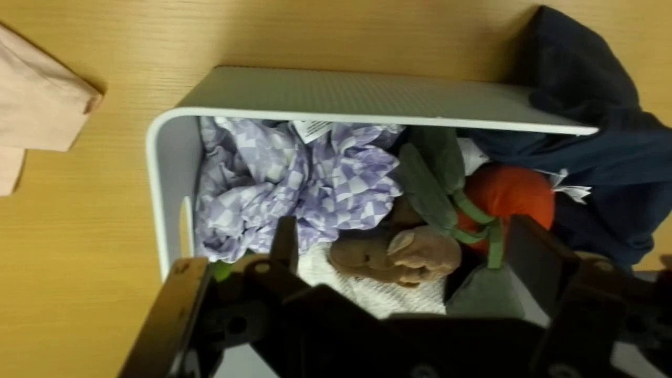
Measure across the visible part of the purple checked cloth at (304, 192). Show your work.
Physical span ~ 17.5 cm
Opposite edges: (199, 188), (394, 197)
Span in the image = sqrt((394 - 199)**2 + (197 - 188)**2) = 195 px
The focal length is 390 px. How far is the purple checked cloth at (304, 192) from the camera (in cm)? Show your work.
Distance from the camera = focal length * physical span / span in the image = 390 * 17.5 / 195 = 35.0 cm
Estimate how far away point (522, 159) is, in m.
0.301
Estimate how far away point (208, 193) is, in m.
0.340
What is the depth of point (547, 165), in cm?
30.6
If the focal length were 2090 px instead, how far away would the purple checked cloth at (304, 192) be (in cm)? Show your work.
Distance from the camera = focal length * physical span / span in the image = 2090 * 17.5 / 195 = 187.6 cm
